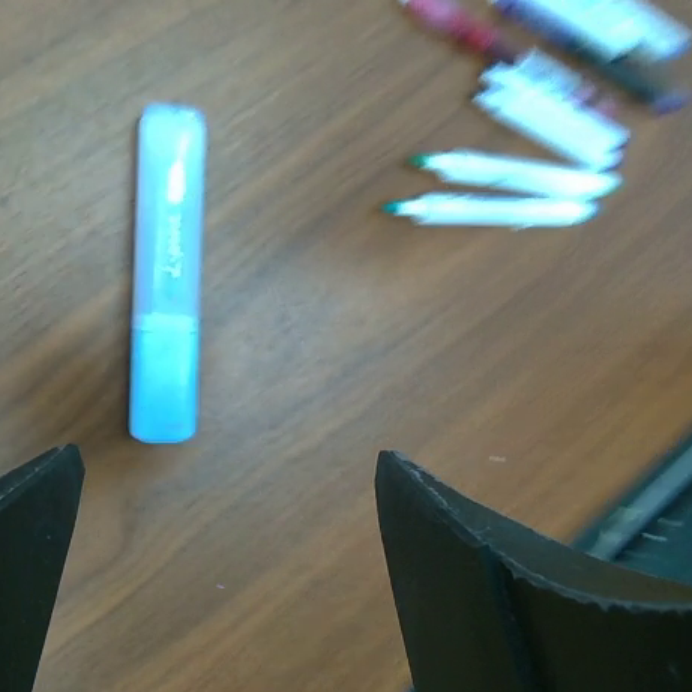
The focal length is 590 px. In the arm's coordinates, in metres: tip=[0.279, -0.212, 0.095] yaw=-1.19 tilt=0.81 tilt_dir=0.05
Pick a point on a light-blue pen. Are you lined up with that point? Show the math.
Light-blue pen: at (170, 183)
Going straight down, the gripper lands at: (175, 418)
Gap right in the picture ≈ -0.001 m
Gap up in the picture ≈ 0.082 m
Picture right, in the arm's axes = (cos(yaw), sin(yaw)) = (cos(-1.19), sin(-1.19)) = (0.372, -0.928)
Picture up, in the arm's axes = (-sin(yaw), cos(yaw)) = (0.928, 0.372)
Move = gap right · picture right + gap up · picture up = -0.001 · (0.372, -0.928) + 0.082 · (0.928, 0.372) = (0.076, 0.031) m
Goal = tip + move = (0.279, -0.212) + (0.076, 0.031) = (0.355, -0.181) m
Distance to move = √(0.076² + 0.031²) = 0.082 m
Lined up (within 0.02 m)? 0.082 ≥ 0.02, so no
